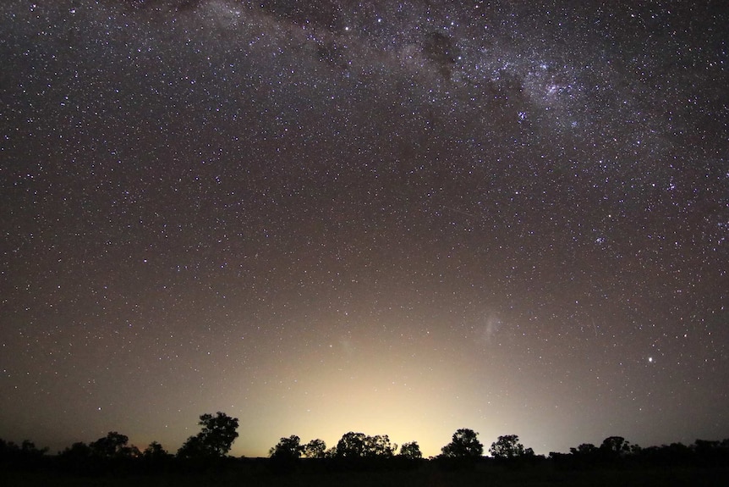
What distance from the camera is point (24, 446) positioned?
47688 mm

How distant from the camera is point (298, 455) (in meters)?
49.7

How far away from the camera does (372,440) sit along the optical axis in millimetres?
52406

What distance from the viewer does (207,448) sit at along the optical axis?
49.0 meters

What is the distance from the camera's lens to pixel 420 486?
38.0 metres

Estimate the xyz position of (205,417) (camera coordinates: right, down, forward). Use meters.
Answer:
(-15.57, 17.02, 52.47)

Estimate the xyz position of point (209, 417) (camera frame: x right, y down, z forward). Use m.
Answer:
(-15.18, 17.05, 52.56)

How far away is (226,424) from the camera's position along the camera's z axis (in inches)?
2071

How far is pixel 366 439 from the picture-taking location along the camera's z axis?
5234cm

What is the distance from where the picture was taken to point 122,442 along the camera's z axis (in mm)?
45531

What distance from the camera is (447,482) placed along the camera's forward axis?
3991 centimetres

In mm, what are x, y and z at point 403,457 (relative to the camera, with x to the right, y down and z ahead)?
(3759, 20450, 51344)

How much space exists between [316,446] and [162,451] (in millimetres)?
13932

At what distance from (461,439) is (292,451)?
659 inches
